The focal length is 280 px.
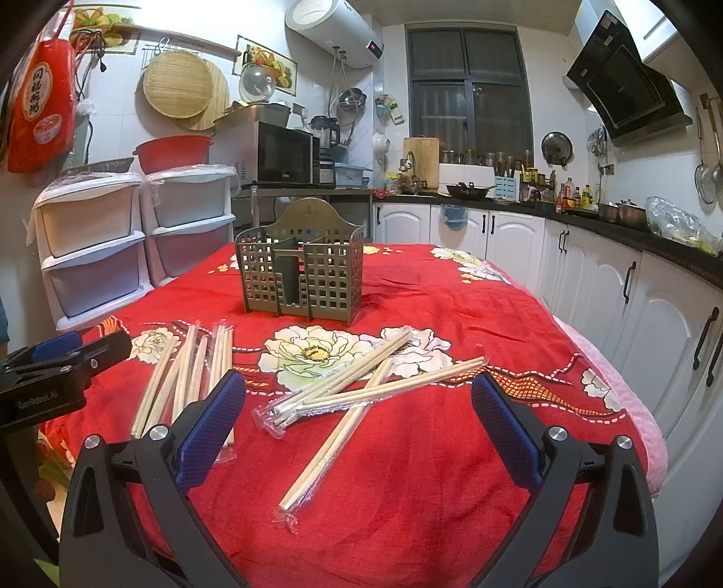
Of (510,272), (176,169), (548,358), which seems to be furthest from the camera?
(510,272)

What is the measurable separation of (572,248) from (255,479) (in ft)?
4.865

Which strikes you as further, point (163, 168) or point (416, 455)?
point (163, 168)

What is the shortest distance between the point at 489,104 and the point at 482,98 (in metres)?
0.088

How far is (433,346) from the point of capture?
1.011 feet

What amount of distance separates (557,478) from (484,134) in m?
2.706

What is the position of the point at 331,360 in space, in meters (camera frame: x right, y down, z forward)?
(-0.029, 0.066, 0.289)

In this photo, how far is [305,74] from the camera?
1.495 metres

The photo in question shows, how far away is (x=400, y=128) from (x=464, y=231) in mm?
1213

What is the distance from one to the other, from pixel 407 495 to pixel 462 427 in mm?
74

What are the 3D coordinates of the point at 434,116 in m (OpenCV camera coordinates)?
(0.727, -1.734, 2.180)

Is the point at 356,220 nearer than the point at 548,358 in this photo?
No

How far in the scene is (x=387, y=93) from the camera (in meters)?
2.070

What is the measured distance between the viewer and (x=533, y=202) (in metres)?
1.784

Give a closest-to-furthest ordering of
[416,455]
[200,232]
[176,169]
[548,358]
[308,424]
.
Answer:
1. [416,455]
2. [308,424]
3. [548,358]
4. [176,169]
5. [200,232]

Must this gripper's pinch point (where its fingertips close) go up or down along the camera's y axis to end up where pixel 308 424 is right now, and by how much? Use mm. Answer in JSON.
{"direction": "down", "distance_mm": 61}

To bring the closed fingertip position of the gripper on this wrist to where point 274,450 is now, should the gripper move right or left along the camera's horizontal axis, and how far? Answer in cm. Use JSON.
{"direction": "left", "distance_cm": 6.1}

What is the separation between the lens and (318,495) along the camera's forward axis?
137 mm

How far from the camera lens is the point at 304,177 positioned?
122.6 centimetres

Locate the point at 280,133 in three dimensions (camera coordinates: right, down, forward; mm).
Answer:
(-335, -699, 999)

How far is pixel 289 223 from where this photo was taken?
1.365 ft

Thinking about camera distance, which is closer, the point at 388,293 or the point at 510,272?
the point at 388,293

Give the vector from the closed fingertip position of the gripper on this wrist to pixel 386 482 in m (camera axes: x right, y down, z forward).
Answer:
(0.016, 0.080, 0.017)

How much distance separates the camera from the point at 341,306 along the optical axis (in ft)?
1.209

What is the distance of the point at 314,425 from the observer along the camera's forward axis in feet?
0.641

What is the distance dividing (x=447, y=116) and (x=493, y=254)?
147.0 cm

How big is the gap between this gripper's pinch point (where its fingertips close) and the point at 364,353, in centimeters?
17.5
